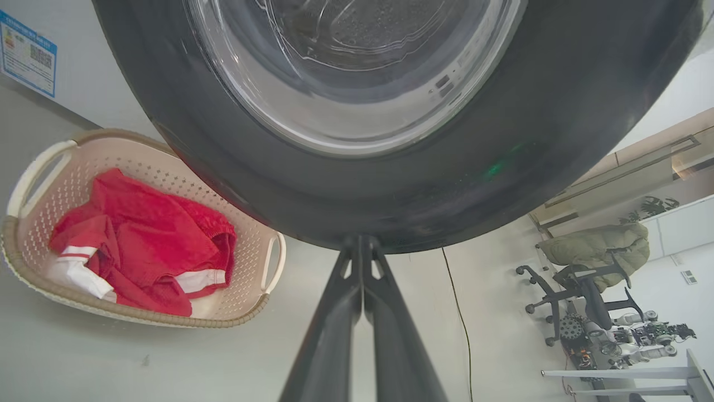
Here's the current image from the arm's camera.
the point at <65, 199> camera distance:
29.7 cm
